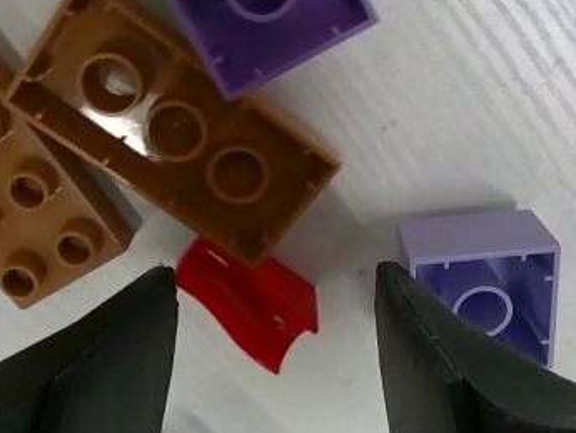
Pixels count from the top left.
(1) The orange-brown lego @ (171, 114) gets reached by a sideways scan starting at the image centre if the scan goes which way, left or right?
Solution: left
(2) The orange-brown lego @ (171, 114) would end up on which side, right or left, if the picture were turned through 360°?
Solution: left
